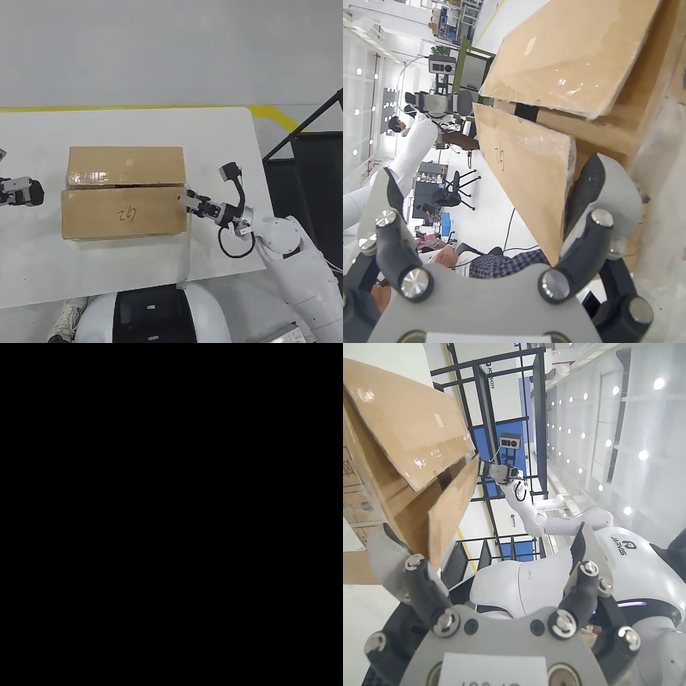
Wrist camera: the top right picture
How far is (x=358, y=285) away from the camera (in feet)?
0.21

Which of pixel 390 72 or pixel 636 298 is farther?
pixel 390 72

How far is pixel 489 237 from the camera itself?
246.3 centimetres

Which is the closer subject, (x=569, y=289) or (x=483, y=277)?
(x=569, y=289)

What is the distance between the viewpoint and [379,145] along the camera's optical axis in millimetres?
5722

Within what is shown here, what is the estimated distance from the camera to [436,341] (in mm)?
47

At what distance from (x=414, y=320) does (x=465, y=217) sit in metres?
3.78

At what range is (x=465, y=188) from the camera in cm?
364.0

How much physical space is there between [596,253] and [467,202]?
12.061ft

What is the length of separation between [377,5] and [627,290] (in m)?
6.68

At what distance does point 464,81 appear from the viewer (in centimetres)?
174.8

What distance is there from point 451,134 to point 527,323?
10.173 ft

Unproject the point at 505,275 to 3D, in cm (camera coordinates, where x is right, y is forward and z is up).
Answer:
(-3.8, 69.2, -37.6)

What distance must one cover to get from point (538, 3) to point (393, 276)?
2.63 m

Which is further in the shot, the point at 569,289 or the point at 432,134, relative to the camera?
the point at 432,134

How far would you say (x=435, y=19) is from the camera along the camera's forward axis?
4219mm

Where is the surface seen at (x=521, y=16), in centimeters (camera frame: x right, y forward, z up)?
(9.5, 224.5, 204.4)

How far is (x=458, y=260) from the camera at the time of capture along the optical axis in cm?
109.5

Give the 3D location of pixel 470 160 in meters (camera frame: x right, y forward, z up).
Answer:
(-0.968, 3.833, 0.219)

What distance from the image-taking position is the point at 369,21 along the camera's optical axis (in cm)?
390.1

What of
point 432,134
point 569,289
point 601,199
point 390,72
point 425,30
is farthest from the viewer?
point 390,72

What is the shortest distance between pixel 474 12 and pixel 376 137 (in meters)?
4.94

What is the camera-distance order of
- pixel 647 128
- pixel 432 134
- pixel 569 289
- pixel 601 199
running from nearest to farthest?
pixel 569 289
pixel 601 199
pixel 647 128
pixel 432 134
